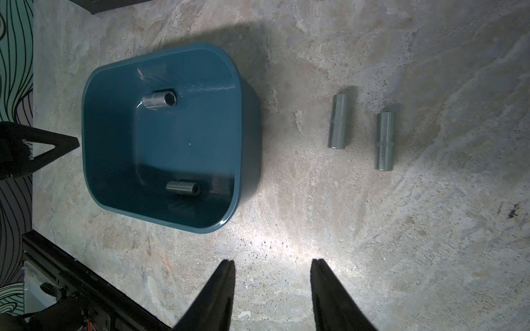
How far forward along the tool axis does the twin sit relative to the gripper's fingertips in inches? ~3.5 inches
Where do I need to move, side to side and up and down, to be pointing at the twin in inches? right by 3.8 inches, up by 1.3 inches
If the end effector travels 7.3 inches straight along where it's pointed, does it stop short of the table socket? no
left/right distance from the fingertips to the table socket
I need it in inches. right by 2.5 inches
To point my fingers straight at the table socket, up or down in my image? up
